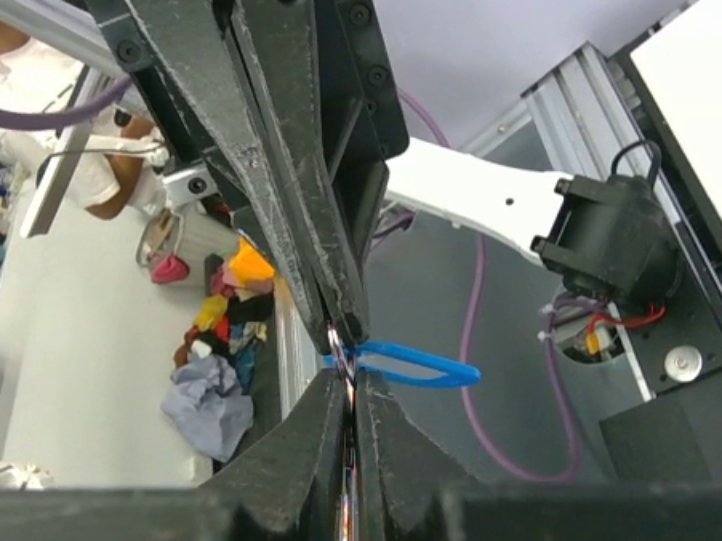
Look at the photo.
From the camera's viewpoint, is pixel column 437, row 29 closer in than pixel column 128, row 341? Yes or no?
yes
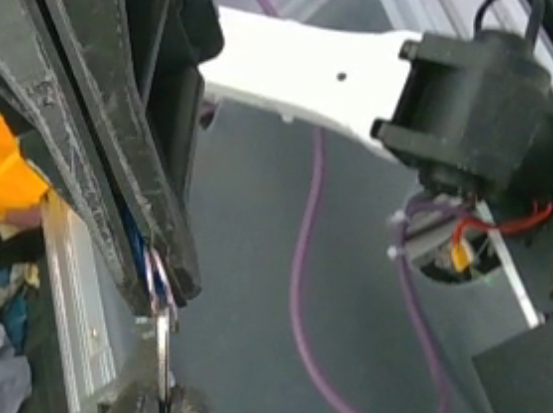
From the camera's viewpoint, is pixel column 50, row 165 closer in than pixel column 353, row 68? Yes or no?
yes
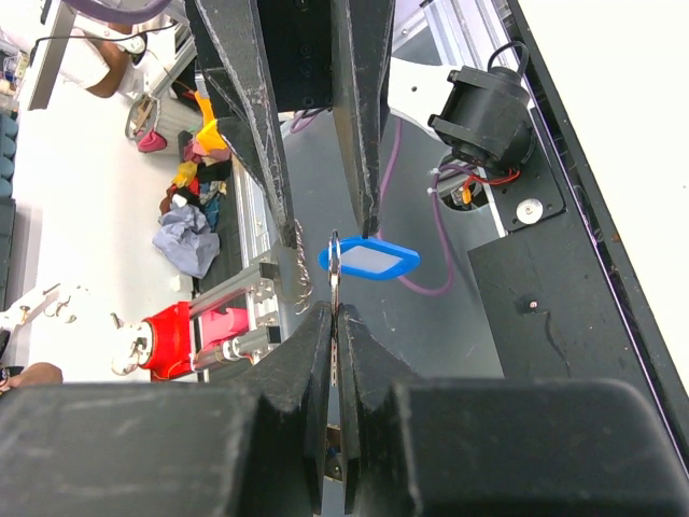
From the camera's viewpoint, is pixel column 200, row 231 closer in than pixel column 580, row 288? Yes or no?
no
